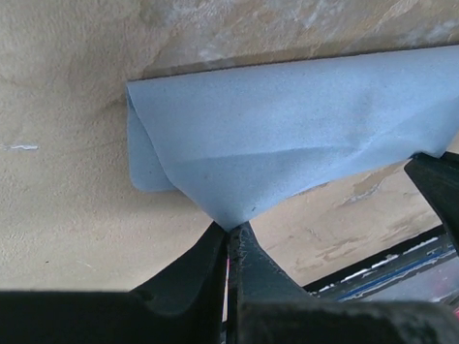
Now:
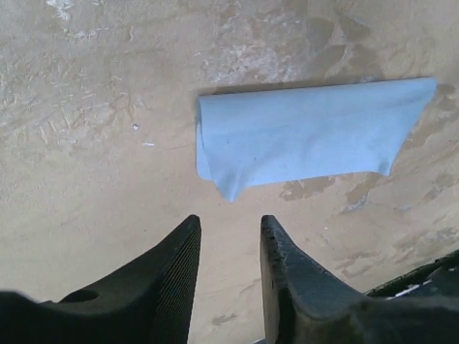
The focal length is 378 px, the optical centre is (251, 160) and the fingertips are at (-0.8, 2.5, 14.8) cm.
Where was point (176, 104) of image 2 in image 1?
[76, 69]
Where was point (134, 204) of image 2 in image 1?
[17, 235]
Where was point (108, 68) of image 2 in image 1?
out of view
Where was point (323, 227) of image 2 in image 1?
[315, 221]
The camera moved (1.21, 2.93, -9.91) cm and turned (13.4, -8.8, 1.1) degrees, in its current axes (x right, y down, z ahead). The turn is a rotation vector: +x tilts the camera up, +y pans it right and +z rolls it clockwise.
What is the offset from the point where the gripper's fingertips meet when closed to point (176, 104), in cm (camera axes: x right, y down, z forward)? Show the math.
In image 1: (76, 69)
Lens distortion: small
Without the rotation = (76, 69) rotated by (-13.4, 8.8, -1.1) degrees = (145, 164)
Shift in y = 164 - 104 = 60 px
Pixels from centre = 164 - 160 = 4 px
Depth = (focal length * move down - pixels from centre * move ahead) / shift = (378 * 2.93 - 4 * (-9.91)) / 60 = (1107.54 - (-39.64)) / 60 = 1147.18 / 60 = 19.1 cm
Right of the camera = (x - centre x) * depth / focal length = (176 - 251) * 19.1 / 378 = -3.8 cm
Down from the camera = (y - centre y) * depth / focal length = (104 - 160) * 19.1 / 378 = -2.8 cm
From the fingertips = (right, down, depth) - fingertips = (-3.8, -2.8, 19.1) - (-0.8, 2.5, 14.8) = (-3.0, -5.3, 4.3) cm
If I closed now, would that point be between the fingertips? no
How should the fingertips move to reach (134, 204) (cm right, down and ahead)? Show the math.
In image 1: (17, 235)
Lens distortion: small
Without the rotation = (17, 235) rotated by (-13.4, 8.8, -1.1) degrees = (79, 327)
Shift in y = 327 - 204 = 123 px
Pixels from centre = 327 - 160 = 167 px
Depth = (focal length * move down - pixels from centre * move ahead) / shift = (378 * 2.93 - 167 * (-9.91)) / 123 = (1107.54 - (-1654.97)) / 123 = 2762.51 / 123 = 22.5 cm
Right of the camera = (x - centre x) * depth / focal length = (134 - 251) * 22.5 / 378 = -7.0 cm
Down from the camera = (y - centre y) * depth / focal length = (204 - 160) * 22.5 / 378 = 2.6 cm
From the fingertips = (right, down, depth) - fingertips = (-7.0, 2.6, 22.5) - (-0.8, 2.5, 14.8) = (-6.2, 0.1, 7.7) cm
If I closed now, would that point be between the fingertips? no
